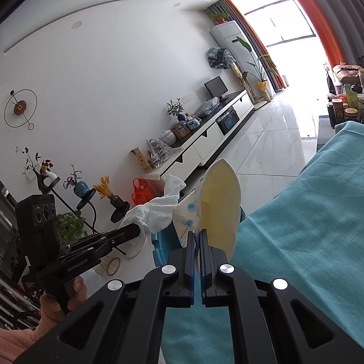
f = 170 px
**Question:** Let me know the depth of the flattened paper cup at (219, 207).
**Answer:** ~132 mm

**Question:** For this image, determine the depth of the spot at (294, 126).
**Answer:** ~1582 mm

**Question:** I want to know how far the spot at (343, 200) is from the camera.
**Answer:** ~128 mm

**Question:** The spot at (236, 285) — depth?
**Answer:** ~62 mm

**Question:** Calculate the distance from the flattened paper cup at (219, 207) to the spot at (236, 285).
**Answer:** ~75 mm

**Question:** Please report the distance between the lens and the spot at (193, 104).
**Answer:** ~2260 mm

